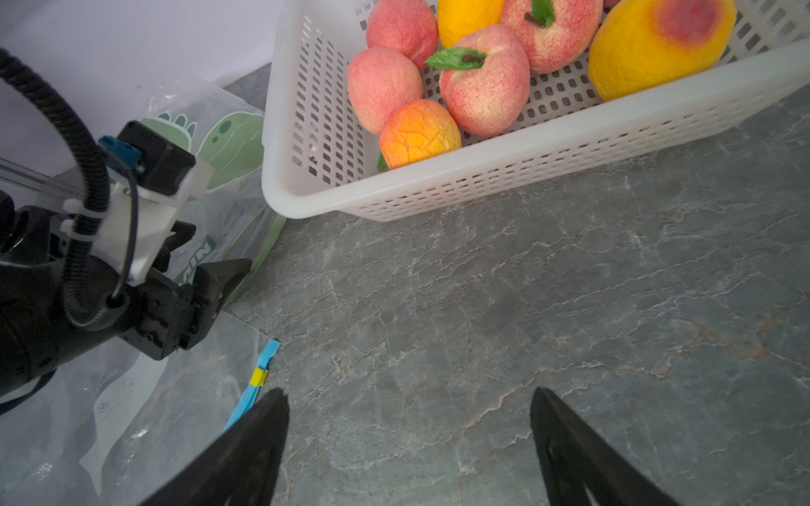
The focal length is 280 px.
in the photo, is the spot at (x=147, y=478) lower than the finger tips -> Yes.
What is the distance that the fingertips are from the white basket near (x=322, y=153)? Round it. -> About 0.20 metres straight-line.
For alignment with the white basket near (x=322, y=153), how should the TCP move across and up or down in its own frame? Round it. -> It's 0.07 metres to the left and 0.05 metres up.
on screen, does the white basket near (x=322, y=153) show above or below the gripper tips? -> In the picture, the white basket near (x=322, y=153) is above the gripper tips.
